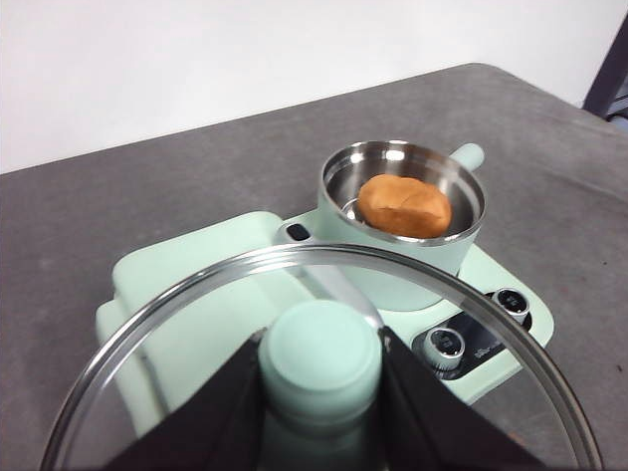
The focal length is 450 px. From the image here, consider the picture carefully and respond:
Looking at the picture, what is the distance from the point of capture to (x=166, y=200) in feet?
1.956

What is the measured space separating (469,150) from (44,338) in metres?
0.482

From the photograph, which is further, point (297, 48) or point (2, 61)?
point (297, 48)

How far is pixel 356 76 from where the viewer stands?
2.821ft

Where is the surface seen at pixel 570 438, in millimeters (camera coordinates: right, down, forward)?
(76, 60, 133)

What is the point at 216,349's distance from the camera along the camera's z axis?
0.341 m

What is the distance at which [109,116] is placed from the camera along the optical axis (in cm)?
64.7

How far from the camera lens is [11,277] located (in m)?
0.486

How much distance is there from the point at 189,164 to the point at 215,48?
0.178 metres

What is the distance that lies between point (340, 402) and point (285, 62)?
734 mm

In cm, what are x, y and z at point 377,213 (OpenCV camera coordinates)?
(5.9, -2.0, 42.0)

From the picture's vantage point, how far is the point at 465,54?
3.281 feet

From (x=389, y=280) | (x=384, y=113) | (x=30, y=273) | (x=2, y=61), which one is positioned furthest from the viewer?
(x=384, y=113)

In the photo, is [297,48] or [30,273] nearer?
[30,273]

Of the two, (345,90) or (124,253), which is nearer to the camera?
(124,253)

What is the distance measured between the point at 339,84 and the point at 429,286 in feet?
2.404

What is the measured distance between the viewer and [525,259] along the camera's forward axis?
0.571m

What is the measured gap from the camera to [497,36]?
1.027 metres

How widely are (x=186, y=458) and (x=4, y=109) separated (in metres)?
0.645

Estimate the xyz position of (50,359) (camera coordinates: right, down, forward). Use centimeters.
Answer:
(-24.1, 11.4, 42.0)

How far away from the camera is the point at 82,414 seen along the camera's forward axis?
13.9 cm

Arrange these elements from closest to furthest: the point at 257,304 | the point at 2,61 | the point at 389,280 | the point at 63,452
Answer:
1. the point at 63,452
2. the point at 257,304
3. the point at 389,280
4. the point at 2,61

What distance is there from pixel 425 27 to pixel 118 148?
24.17 inches
